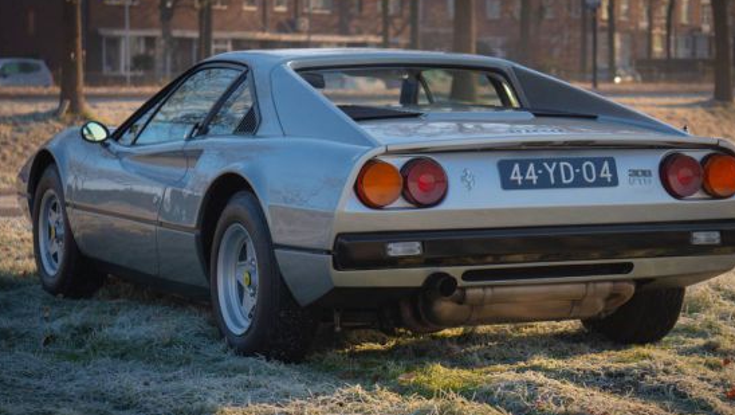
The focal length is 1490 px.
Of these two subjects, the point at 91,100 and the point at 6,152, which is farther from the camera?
the point at 91,100

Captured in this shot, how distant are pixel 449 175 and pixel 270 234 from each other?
794mm

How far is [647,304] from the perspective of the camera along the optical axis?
6539 millimetres

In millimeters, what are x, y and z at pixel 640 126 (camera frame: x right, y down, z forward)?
(1171, -345, 6384)

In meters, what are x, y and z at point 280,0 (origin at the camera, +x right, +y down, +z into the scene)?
(-4.20, -10.02, 72.28)

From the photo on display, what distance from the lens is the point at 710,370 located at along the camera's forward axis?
19.2 feet

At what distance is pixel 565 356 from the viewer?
6293mm

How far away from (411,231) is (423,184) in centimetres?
18

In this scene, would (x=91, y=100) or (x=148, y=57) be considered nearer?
(x=91, y=100)

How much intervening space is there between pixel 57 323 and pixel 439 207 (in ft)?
7.72

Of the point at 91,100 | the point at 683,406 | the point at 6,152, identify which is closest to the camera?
the point at 683,406

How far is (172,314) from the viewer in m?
7.24

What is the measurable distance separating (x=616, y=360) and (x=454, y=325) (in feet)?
2.59

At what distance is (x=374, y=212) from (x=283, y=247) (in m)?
0.51

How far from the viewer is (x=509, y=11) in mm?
68753

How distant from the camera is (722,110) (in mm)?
31781

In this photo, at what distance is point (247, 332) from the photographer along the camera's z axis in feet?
19.7

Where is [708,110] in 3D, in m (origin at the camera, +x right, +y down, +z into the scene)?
(7.23, -2.05, 31.53)

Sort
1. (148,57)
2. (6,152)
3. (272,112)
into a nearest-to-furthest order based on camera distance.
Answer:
(272,112) < (6,152) < (148,57)

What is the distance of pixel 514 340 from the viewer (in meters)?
6.65

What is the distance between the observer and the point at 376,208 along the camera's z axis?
540 cm

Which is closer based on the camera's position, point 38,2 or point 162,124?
point 162,124

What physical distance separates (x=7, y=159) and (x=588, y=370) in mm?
13924
